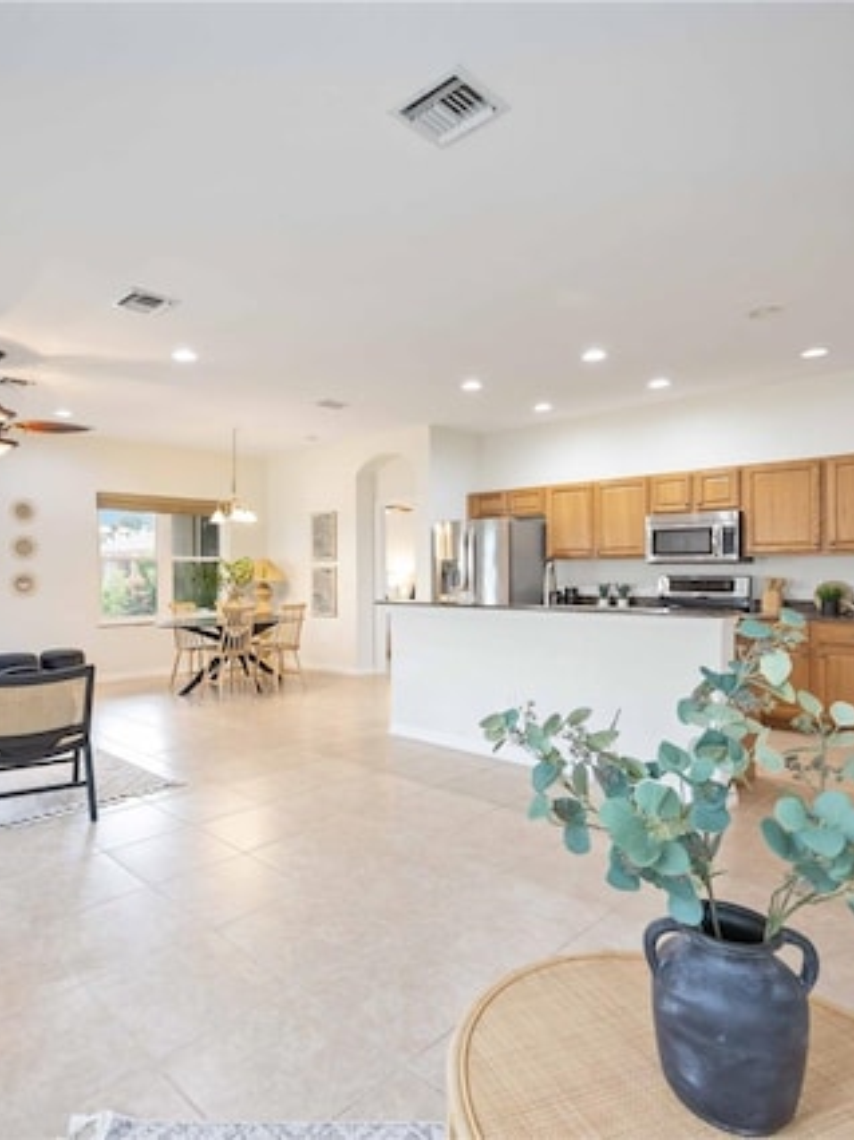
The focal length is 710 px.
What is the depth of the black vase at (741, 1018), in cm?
95.9
